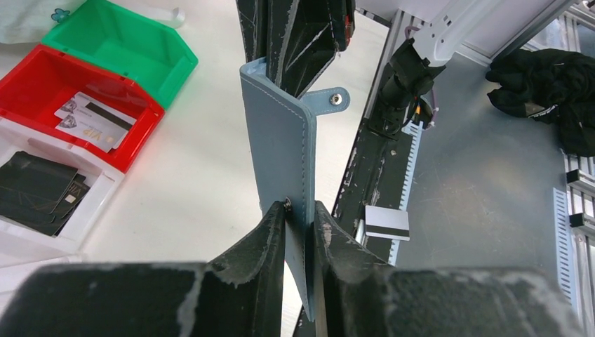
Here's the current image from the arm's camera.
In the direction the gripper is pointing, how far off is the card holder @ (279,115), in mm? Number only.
19

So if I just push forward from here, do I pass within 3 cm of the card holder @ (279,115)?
no

